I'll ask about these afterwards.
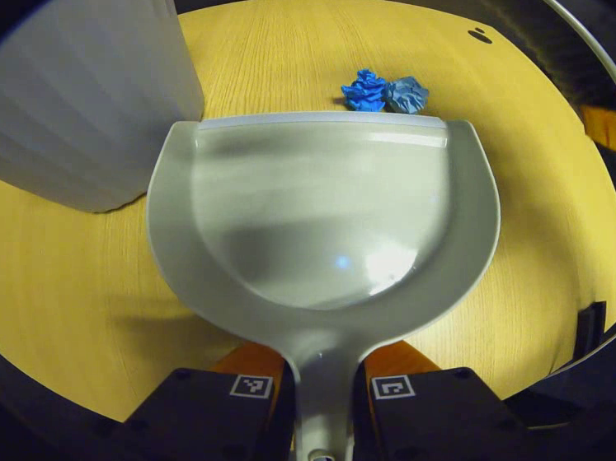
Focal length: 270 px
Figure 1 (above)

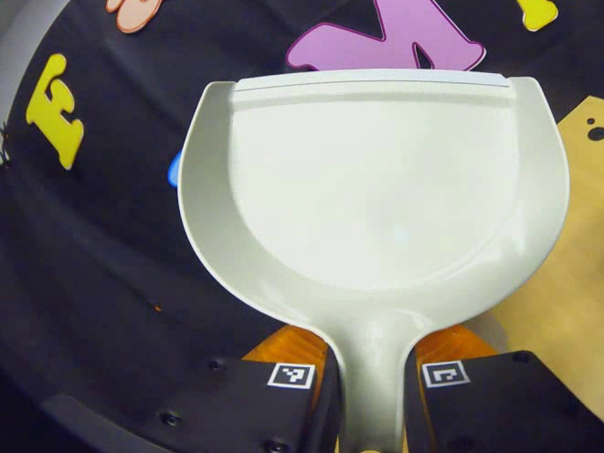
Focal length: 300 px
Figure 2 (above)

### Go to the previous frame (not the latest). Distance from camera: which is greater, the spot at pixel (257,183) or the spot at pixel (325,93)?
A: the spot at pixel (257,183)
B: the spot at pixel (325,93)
B: the spot at pixel (325,93)

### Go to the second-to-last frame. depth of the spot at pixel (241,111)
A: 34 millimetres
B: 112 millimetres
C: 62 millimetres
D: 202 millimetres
D: 202 millimetres

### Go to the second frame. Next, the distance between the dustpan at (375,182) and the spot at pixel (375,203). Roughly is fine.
14 millimetres

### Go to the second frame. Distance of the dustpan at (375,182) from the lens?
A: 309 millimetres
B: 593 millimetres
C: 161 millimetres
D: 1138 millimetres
C: 161 millimetres

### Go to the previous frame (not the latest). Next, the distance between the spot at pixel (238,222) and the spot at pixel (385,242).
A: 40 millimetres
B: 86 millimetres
B: 86 millimetres

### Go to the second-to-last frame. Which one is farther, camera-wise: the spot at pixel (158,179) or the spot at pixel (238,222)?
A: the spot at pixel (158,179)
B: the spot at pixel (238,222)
B: the spot at pixel (238,222)

